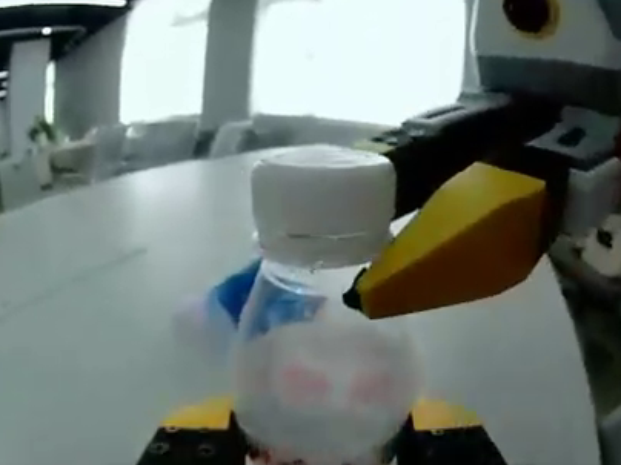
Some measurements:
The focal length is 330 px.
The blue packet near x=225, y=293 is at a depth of 0.263 meters.
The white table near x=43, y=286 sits 0.307 meters from the camera.
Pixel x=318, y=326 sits 0.074 meters from the camera.
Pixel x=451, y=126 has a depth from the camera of 0.110 meters.
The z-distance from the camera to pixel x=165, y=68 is 3.184 meters.
